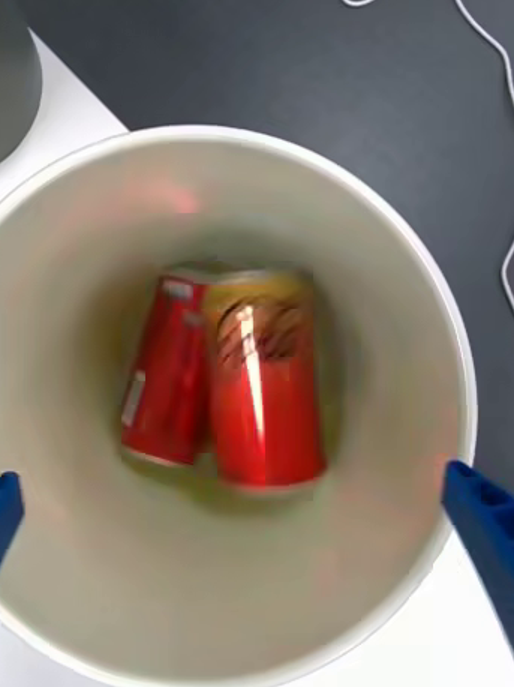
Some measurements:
> Which is the closer of the two, the spot at pixel (x=123, y=305) or the spot at pixel (x=231, y=551)?
the spot at pixel (x=231, y=551)
> What's the depth of the spot at pixel (x=143, y=267) in this frame?
33.2 centimetres
> How far is the spot at pixel (x=265, y=593) to the spot at pixel (x=381, y=308)?
13.2 centimetres
